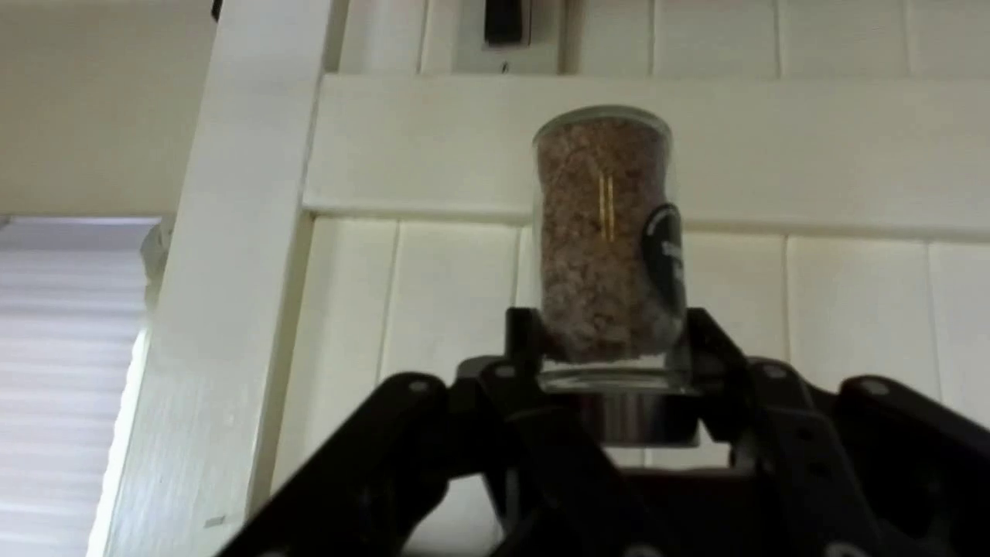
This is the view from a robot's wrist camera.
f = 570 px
Input: The slim jar: how long? Measure in cm. Number only.
Output: 7.9
